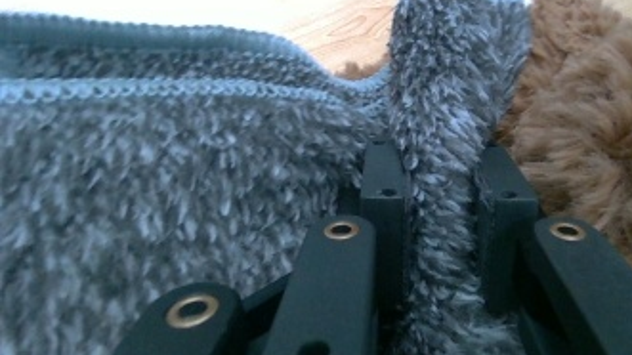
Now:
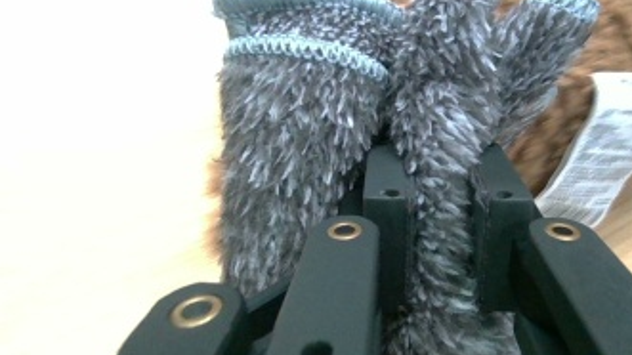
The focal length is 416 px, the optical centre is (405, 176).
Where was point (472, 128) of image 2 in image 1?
moved
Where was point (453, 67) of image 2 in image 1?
moved
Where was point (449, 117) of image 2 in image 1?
moved
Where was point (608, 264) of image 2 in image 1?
on the gripper
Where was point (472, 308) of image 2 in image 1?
moved
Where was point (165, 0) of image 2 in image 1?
out of view
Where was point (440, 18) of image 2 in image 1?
moved
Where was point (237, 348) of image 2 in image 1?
on the gripper
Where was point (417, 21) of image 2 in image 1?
moved
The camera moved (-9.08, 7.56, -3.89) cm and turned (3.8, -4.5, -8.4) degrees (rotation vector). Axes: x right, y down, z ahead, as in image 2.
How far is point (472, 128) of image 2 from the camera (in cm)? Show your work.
In image 1: it moved, so can't triangulate
Depth ≈ 9.6 cm
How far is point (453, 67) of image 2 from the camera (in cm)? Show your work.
In image 1: it moved, so can't triangulate
Depth ≈ 9.6 cm
